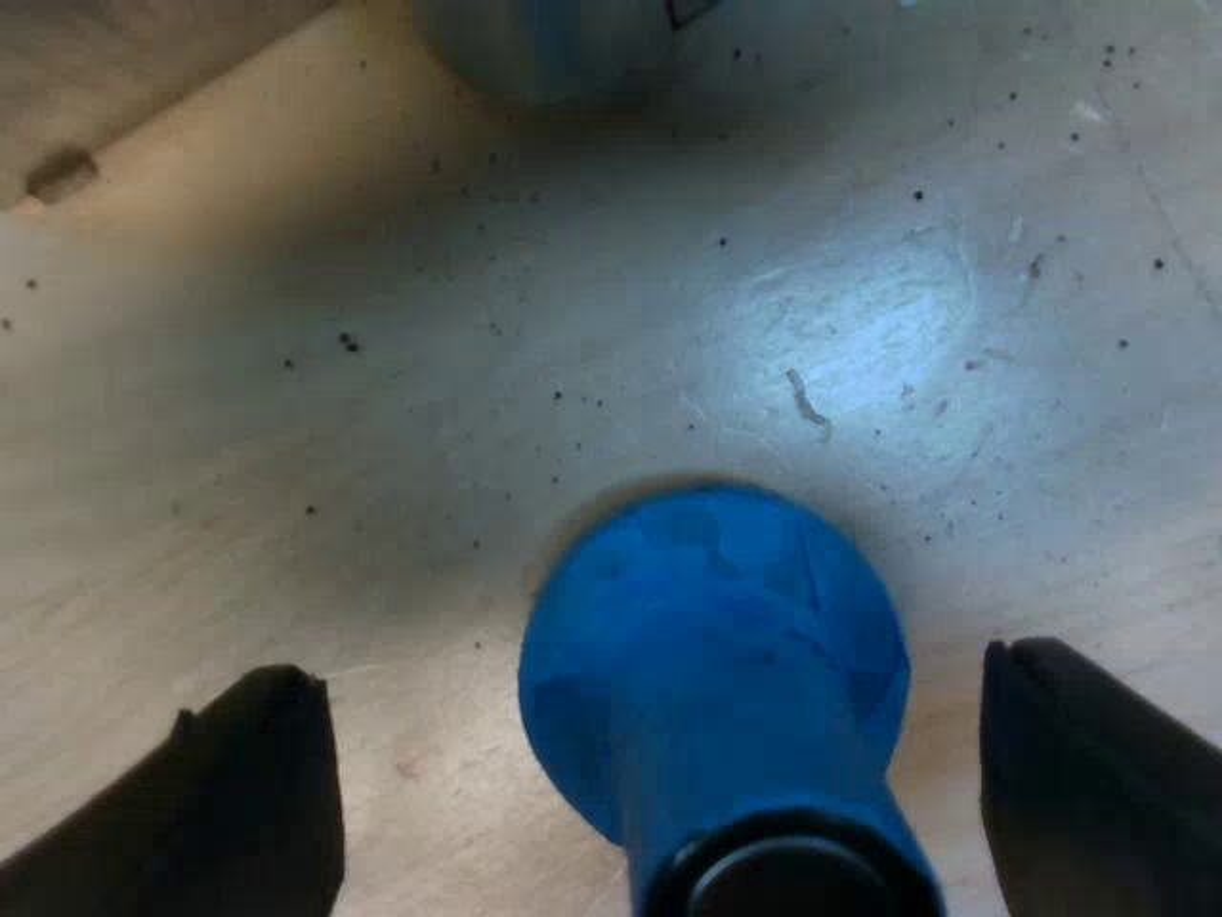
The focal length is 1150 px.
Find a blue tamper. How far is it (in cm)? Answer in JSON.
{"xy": [715, 669], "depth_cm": 11.2}
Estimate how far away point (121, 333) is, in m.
0.146
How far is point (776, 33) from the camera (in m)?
0.142
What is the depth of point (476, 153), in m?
0.144
